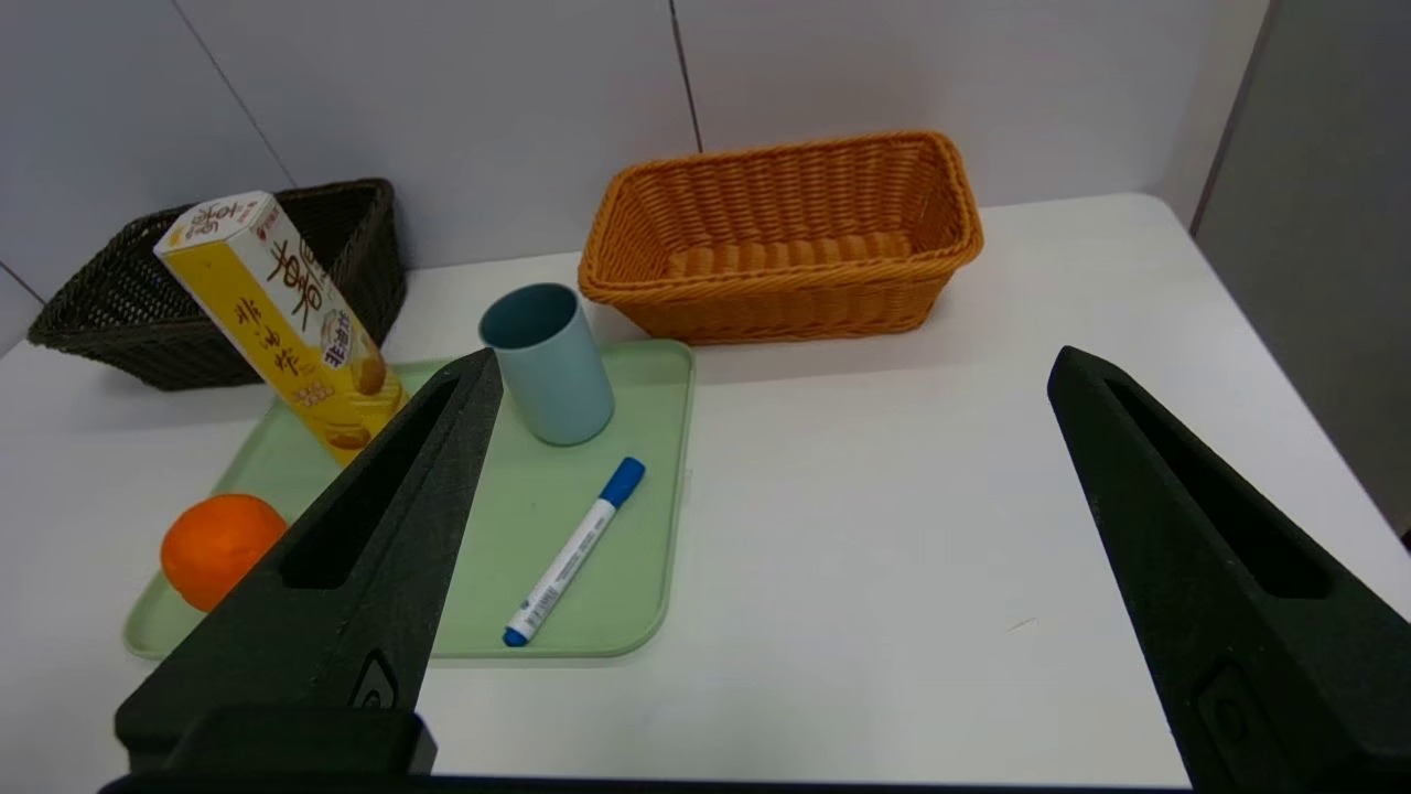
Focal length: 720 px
From the camera, how far is the orange basket? Round it. Tell me briefly.
Along the camera's viewing axis, the orange basket is 0.65 m out.

From the camera, how far is the light green tray? Round it. Tell me briefly.
Along the camera's viewing axis, the light green tray is 0.51 m out.

From the camera, how far is the marker? Round it. Tell me briefly.
Along the camera's viewing axis, the marker is 0.42 m out.

From the camera, how far is the blue-grey cup? Round it. Tell me briefly.
Along the camera's viewing axis, the blue-grey cup is 0.50 m out.

What would a ruler say the orange basket is, lengthwise? Round it. Tell me briefly.
The estimated length of the orange basket is 0.28 m.

